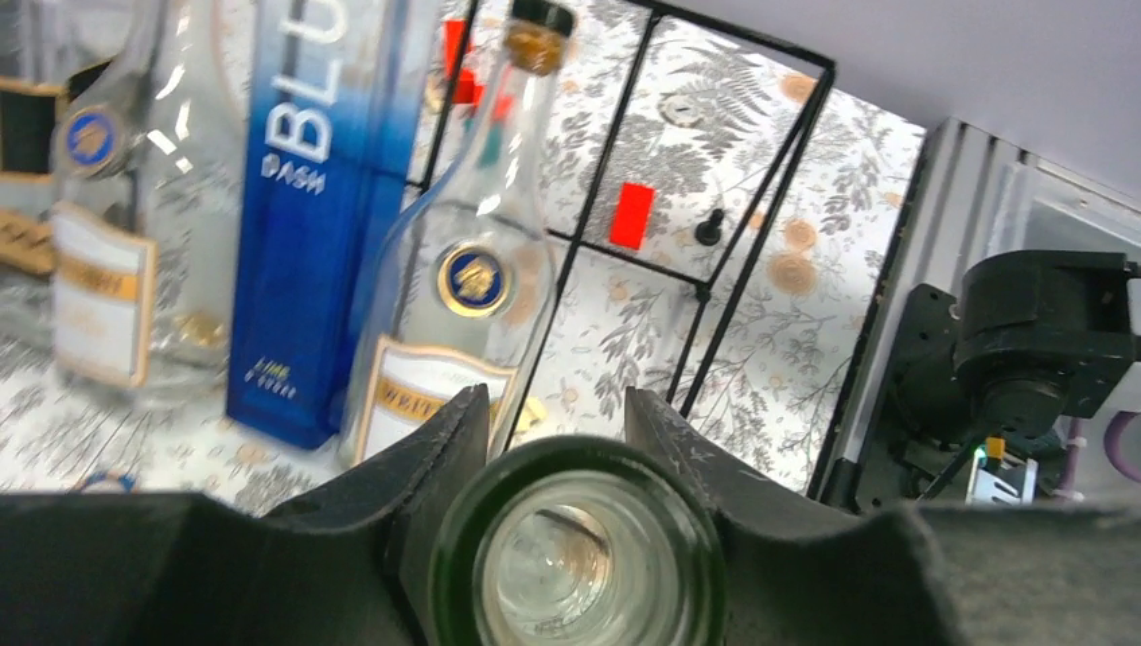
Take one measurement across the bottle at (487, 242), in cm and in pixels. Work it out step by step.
Actual span ~ 7.3 cm
Opposite edges: (398, 220), (554, 259)
Span in the image = sqrt((554 - 398)**2 + (259 - 220)**2) = 161 px
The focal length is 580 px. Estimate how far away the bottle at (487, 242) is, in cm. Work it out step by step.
Distance = focal length * actual span / span in the image = 580 * 7.3 / 161 = 26.3 cm
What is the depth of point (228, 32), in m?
0.274
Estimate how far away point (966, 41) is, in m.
0.507
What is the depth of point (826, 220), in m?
0.486
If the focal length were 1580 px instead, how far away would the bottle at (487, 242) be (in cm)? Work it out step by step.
Distance = focal length * actual span / span in the image = 1580 * 7.3 / 161 = 71.6 cm
